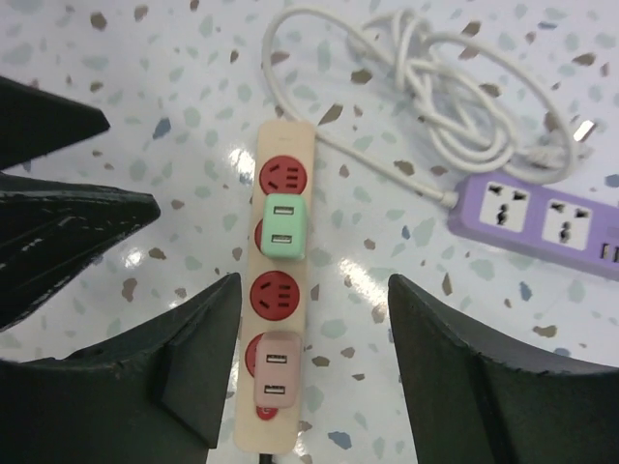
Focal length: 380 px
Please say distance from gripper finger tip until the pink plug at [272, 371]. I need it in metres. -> 0.102
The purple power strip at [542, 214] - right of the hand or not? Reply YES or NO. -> YES
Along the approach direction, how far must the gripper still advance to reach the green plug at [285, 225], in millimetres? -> 75
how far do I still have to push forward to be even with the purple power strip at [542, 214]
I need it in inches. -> 4.6
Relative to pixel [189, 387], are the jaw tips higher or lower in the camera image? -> higher
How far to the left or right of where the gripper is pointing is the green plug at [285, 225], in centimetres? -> left: 1.8
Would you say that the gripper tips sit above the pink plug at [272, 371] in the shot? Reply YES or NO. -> YES
